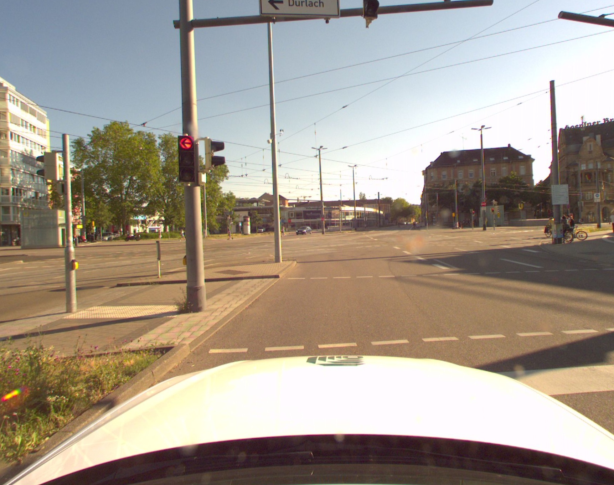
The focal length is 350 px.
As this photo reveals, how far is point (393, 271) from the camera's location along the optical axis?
38.6 feet

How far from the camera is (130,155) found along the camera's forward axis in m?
54.2

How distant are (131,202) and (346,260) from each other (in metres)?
54.4

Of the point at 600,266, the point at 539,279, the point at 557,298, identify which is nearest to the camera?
the point at 557,298

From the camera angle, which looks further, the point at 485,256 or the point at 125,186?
the point at 125,186

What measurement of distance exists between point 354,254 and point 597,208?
281 feet

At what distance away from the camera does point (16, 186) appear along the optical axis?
54517 mm

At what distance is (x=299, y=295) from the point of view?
7.84 meters

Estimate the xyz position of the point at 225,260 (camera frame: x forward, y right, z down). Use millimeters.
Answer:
(16964, -3811, 816)

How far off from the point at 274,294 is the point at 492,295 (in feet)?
15.7

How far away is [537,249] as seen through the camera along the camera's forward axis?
18387mm

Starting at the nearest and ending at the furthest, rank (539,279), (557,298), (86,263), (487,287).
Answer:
(557,298), (487,287), (539,279), (86,263)

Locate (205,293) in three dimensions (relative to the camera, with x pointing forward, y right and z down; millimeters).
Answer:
(6648, -1863, 926)

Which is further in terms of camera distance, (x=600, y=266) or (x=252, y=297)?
(x=600, y=266)

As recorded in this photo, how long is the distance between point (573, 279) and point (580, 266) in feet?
11.9

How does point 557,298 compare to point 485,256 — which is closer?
point 557,298

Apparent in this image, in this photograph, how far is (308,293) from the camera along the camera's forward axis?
799 cm

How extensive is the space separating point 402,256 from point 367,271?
5.37 m

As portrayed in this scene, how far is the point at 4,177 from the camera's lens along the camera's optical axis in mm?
52649

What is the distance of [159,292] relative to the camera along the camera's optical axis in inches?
355

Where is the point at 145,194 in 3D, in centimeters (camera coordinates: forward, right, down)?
(6009, -2690, -806)

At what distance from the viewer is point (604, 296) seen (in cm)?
687

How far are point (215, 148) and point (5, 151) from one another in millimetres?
65485
